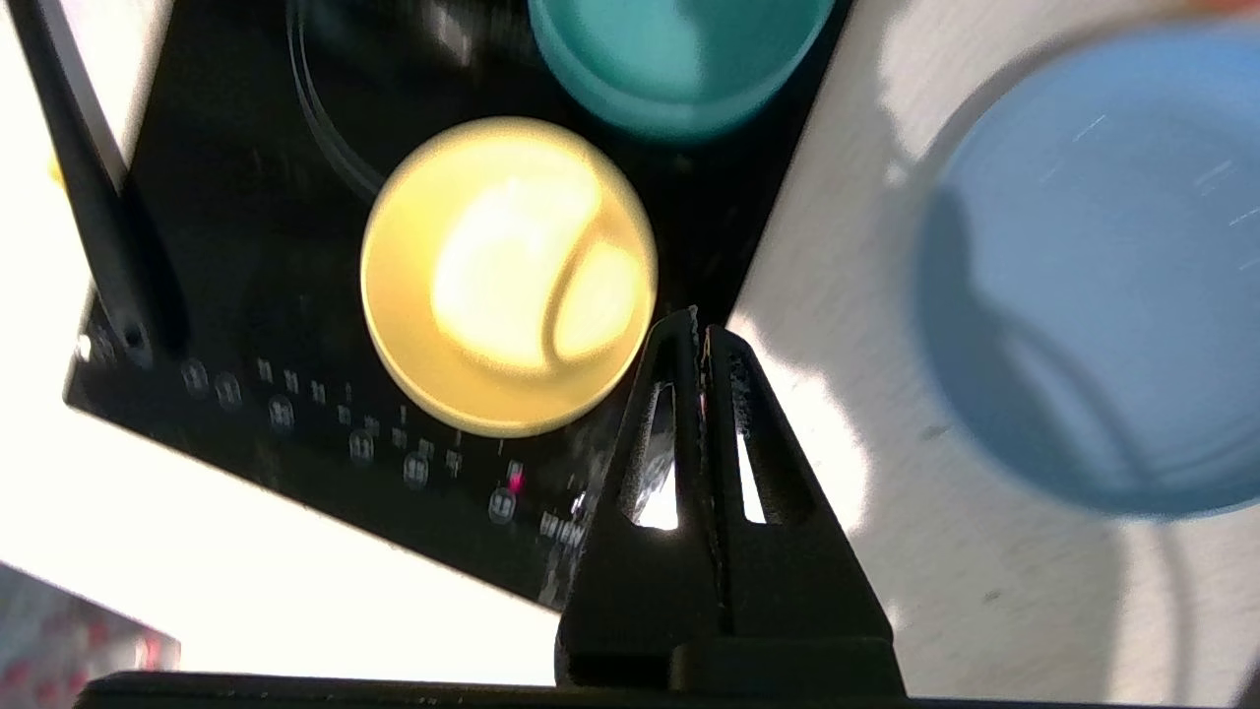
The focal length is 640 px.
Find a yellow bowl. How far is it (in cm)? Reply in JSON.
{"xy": [509, 247], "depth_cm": 28.9}
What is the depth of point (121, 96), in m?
0.305
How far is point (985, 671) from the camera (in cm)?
30.2
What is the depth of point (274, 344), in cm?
31.2
